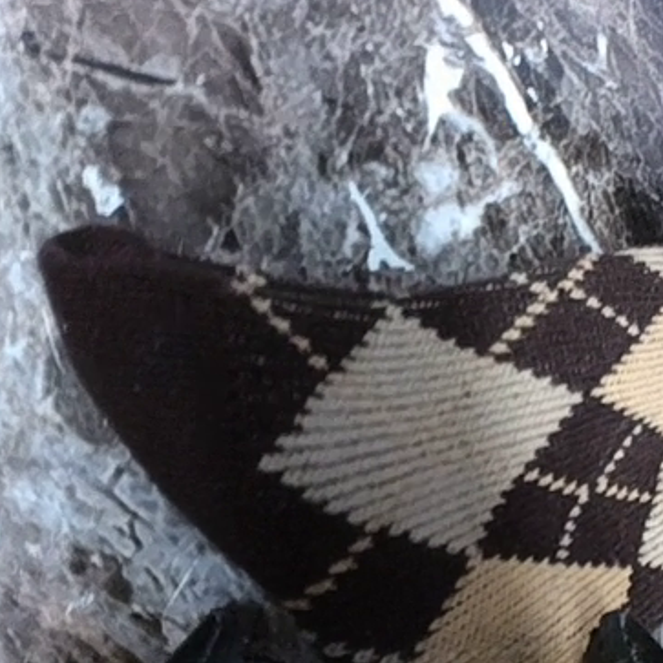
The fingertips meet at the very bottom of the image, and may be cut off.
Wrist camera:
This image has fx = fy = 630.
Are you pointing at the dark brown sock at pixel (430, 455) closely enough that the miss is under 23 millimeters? yep
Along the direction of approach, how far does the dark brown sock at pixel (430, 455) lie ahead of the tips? 2.9 centimeters
